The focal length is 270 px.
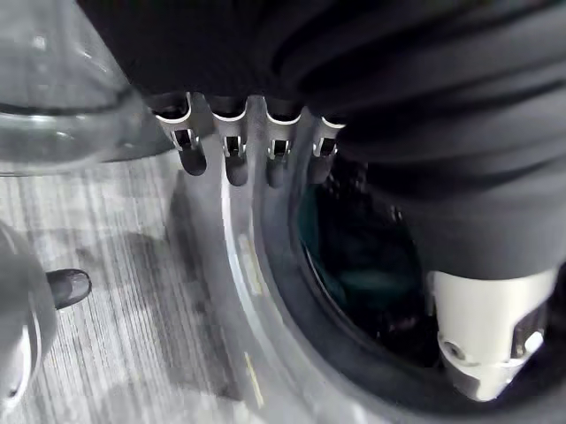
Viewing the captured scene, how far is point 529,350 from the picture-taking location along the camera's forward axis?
0.081m

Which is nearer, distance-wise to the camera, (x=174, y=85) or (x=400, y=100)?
(x=400, y=100)

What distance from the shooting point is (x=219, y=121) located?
0.453 ft

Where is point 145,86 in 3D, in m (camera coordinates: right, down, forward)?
(-0.046, -0.043, 0.086)

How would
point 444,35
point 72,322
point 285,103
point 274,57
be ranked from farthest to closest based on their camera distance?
1. point 72,322
2. point 285,103
3. point 274,57
4. point 444,35

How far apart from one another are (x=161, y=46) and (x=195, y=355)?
607mm

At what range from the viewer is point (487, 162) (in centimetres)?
5.3

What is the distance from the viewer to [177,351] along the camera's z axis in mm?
544

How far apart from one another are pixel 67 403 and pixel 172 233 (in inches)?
13.28

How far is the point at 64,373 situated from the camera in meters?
0.461

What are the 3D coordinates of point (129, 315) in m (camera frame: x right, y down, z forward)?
(-0.313, 0.186, 0.524)

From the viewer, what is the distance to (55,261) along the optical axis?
1.611 feet

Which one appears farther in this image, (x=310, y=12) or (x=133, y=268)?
(x=133, y=268)

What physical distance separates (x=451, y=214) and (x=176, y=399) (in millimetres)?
637

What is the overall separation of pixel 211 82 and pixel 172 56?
12mm

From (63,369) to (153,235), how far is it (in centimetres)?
27.2

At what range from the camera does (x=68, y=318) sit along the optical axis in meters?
0.482

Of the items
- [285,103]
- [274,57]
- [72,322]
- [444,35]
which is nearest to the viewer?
[444,35]

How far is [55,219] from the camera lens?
506mm

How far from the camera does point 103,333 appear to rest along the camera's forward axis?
49.9cm

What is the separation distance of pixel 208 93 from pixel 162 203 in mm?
566

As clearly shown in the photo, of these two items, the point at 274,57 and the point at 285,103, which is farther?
the point at 285,103

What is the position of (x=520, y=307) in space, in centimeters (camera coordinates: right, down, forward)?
(6.1, 2.3, 7.1)
